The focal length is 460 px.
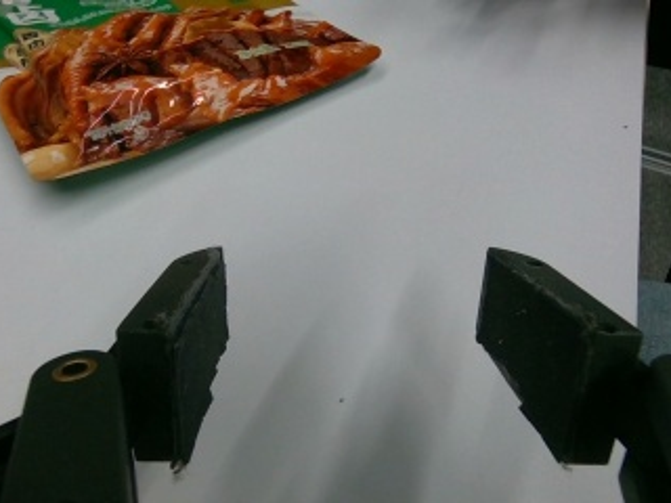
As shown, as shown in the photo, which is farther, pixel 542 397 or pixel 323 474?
pixel 323 474

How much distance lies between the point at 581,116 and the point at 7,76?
25.9 cm

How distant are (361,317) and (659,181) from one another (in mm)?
1412

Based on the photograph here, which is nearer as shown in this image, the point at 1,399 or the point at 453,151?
the point at 1,399

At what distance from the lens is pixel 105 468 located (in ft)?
0.156

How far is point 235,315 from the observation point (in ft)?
0.475

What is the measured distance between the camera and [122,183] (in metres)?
0.175

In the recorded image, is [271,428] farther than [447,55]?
No

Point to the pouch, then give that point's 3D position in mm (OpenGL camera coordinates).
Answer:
(172,72), at (-71, 78, -195)

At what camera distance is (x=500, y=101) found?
8.75 inches

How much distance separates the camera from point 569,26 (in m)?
0.271

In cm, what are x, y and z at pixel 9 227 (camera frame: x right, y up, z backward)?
(-11.8, 0.9, -15.8)

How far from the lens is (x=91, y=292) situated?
0.145m

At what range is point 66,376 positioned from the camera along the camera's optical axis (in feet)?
0.207

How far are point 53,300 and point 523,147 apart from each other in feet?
0.637

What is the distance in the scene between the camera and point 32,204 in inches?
6.51

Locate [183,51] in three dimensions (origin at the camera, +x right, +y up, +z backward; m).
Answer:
(-0.070, 0.092, -0.205)
